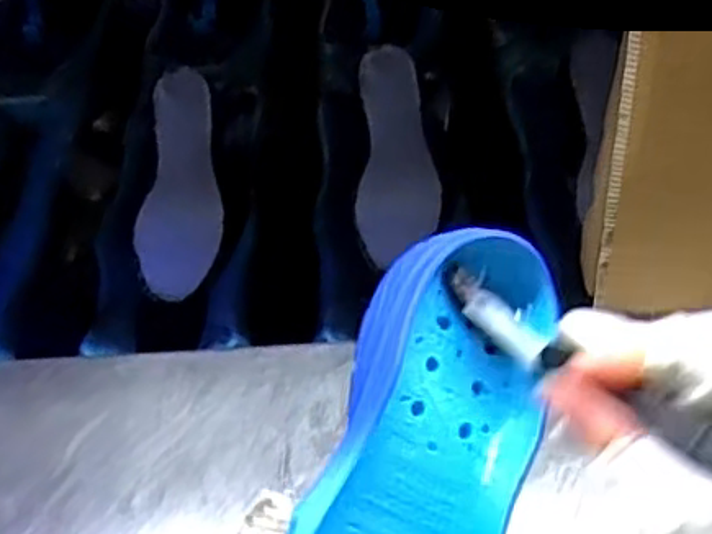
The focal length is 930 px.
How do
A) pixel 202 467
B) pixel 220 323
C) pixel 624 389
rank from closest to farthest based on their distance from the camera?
pixel 624 389
pixel 202 467
pixel 220 323

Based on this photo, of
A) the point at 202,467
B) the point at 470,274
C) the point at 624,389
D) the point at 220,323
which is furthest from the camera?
the point at 220,323

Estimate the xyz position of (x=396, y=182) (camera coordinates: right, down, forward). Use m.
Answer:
(0.037, -0.076, 0.839)

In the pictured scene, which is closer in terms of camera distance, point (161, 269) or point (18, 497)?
point (18, 497)

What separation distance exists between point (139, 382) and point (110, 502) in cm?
10.3

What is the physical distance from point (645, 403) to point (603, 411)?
0.015 meters

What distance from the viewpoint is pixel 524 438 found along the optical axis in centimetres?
35.8

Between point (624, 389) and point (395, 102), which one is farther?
point (395, 102)

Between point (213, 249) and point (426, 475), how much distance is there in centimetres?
51.1

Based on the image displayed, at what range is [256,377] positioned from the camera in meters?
0.680

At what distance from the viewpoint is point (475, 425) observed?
36.6cm

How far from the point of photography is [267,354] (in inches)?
27.47

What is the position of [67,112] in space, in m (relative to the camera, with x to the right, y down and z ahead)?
(-0.308, -0.166, 1.000)

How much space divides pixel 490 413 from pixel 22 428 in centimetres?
42.1

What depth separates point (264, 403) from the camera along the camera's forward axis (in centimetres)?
65.9

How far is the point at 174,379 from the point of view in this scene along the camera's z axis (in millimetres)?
691

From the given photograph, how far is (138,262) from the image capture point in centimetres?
81.9

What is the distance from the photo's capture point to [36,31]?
1094 millimetres

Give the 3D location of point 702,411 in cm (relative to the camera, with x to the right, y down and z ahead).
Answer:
(10.7, 4.4, 28.3)

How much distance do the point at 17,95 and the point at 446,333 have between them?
812mm

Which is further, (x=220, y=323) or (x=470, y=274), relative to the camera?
(x=220, y=323)

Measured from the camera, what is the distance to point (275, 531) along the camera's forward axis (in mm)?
318

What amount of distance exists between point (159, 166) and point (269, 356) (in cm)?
24.4
